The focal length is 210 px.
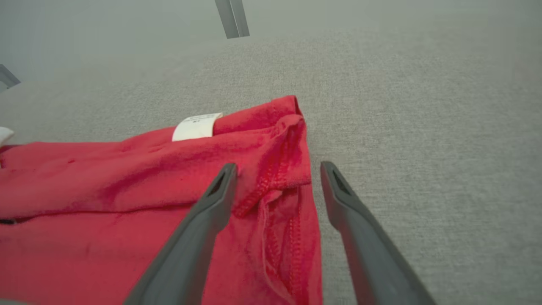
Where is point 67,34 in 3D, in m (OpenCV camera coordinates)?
(-0.698, -0.401, 0.672)

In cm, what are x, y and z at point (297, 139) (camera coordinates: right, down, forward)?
(1.4, -0.7, 11.3)

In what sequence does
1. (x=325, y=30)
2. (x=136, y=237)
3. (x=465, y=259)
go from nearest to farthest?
(x=465, y=259)
(x=136, y=237)
(x=325, y=30)

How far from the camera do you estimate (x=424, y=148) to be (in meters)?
0.138

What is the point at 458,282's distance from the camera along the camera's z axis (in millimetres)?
92

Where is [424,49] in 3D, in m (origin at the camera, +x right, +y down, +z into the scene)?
(0.166, -0.111, 0.219)

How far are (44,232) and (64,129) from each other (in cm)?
14.4

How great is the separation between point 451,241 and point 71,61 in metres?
1.128

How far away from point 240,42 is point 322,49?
0.129m

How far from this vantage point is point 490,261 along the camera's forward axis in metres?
0.095

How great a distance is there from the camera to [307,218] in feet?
0.374

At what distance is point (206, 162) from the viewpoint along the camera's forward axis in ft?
0.409

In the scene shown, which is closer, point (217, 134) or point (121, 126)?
point (217, 134)

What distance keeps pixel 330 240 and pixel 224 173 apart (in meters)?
0.069

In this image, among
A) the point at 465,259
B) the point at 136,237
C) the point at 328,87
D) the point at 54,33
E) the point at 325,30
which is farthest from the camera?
the point at 54,33

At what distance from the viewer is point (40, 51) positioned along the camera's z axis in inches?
28.62

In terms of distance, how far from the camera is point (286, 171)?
107mm

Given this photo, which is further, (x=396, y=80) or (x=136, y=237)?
(x=396, y=80)

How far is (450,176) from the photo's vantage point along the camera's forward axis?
0.124 metres

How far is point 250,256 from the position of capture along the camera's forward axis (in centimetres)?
10.7

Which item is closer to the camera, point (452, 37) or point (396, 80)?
point (396, 80)

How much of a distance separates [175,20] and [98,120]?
1.776 ft

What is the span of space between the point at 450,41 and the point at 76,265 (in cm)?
38.8
